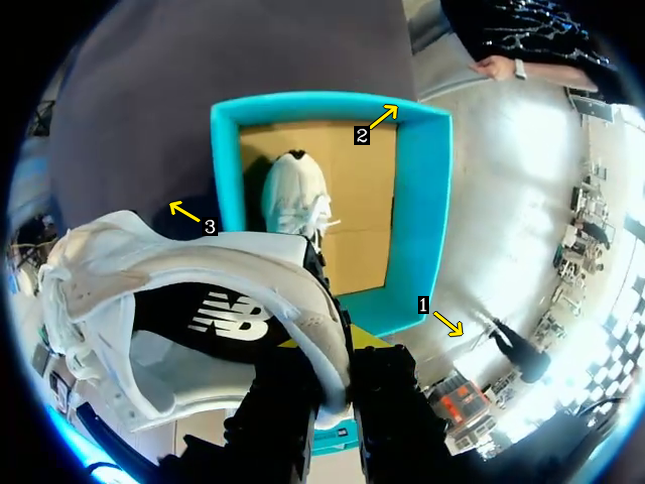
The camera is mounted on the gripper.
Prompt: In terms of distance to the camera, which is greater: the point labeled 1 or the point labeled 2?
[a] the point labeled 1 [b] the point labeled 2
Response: a

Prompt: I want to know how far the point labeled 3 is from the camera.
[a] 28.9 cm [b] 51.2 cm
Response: a

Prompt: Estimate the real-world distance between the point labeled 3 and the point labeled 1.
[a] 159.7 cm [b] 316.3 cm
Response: b

